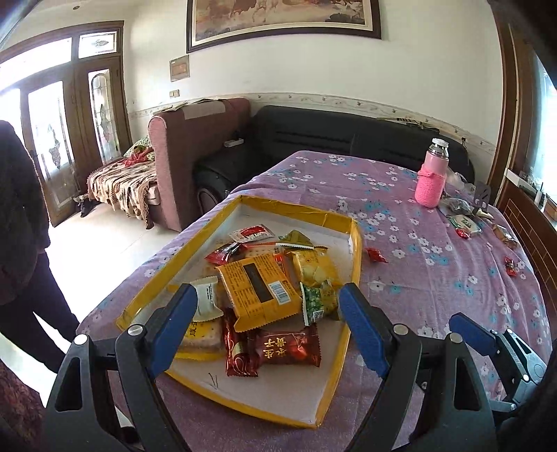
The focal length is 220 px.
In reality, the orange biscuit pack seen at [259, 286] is 0.07 m wide.
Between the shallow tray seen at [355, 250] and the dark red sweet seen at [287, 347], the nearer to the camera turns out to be the dark red sweet.
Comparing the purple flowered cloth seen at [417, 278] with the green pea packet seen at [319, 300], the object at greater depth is the purple flowered cloth.
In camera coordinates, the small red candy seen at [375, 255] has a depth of 0.31 m.
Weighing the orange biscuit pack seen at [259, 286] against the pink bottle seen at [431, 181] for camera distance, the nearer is the orange biscuit pack.
